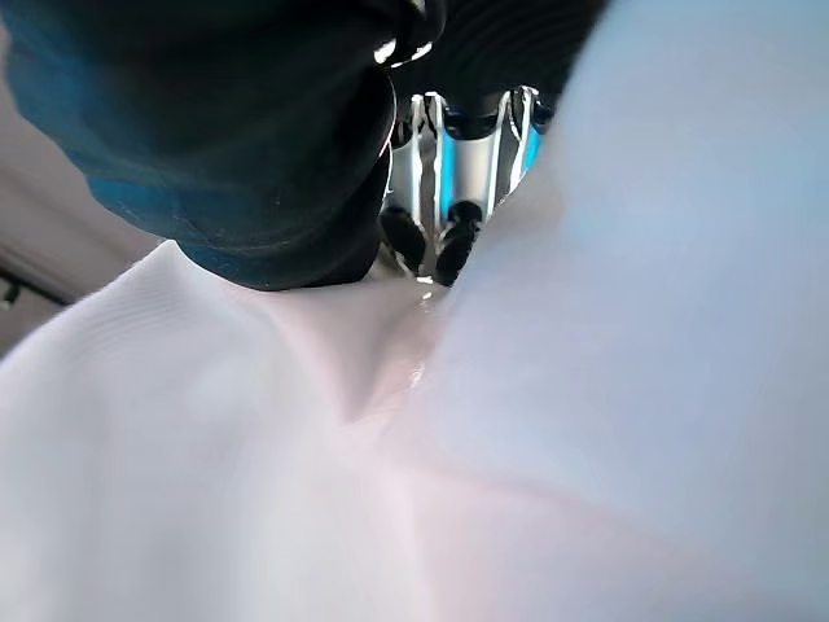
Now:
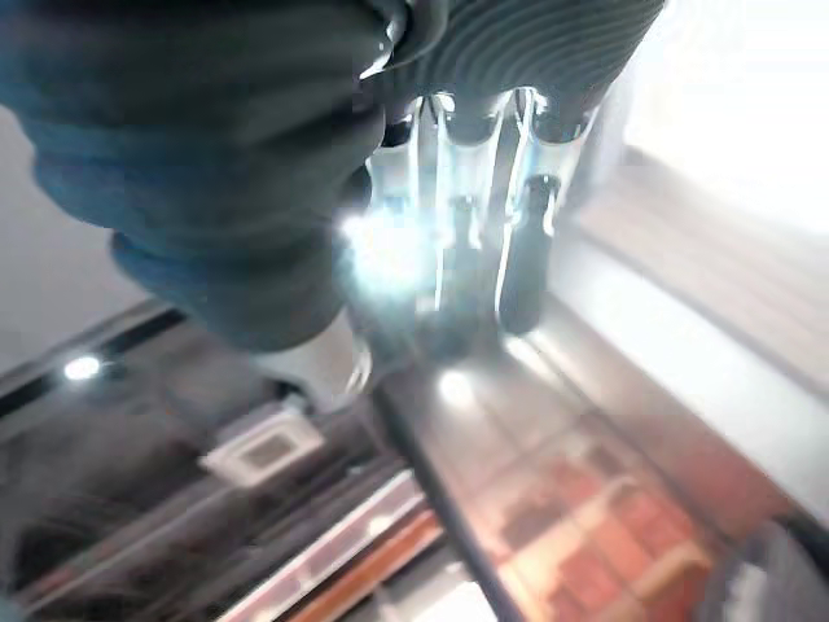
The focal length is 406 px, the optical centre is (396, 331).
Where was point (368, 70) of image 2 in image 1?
on the gripper
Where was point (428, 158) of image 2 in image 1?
moved
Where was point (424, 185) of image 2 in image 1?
moved
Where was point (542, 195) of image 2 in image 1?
moved
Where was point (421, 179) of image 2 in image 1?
moved
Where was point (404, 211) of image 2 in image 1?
moved
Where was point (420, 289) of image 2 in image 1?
moved
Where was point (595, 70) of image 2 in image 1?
on the gripper
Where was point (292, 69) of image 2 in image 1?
on the gripper
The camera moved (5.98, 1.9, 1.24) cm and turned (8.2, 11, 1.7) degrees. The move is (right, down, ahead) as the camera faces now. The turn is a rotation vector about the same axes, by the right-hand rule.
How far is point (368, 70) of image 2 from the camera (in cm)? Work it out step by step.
In image 1: it moves with the camera, so can't triangulate
Estimated depth ≈ 6.5 cm
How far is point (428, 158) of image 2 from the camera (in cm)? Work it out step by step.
In image 1: it moved, so can't triangulate
Estimated depth ≈ 11.3 cm
